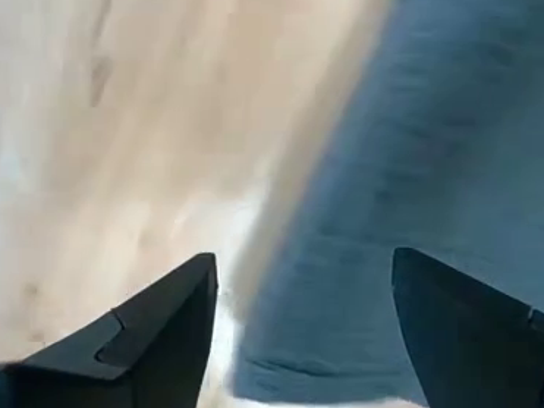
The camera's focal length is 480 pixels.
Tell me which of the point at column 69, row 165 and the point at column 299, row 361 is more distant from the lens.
The point at column 299, row 361
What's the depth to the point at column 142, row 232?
~14 centimetres
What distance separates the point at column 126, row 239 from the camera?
~14 centimetres
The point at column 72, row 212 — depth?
~14 centimetres
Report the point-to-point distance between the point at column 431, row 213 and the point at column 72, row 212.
~10 centimetres
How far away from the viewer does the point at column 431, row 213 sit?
~14 centimetres
